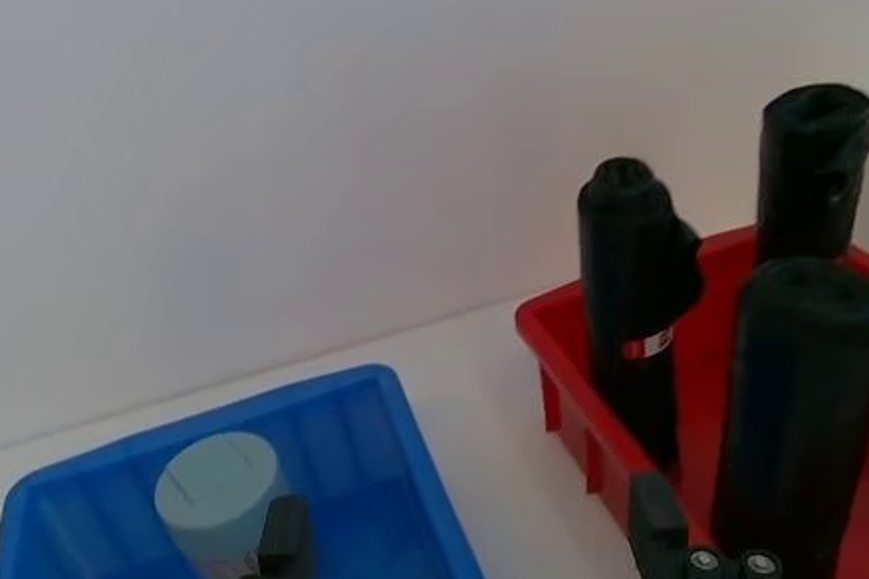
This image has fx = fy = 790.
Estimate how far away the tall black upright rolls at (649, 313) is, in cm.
32.2
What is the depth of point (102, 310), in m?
0.439
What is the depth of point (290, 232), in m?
0.450
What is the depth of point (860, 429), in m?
0.229
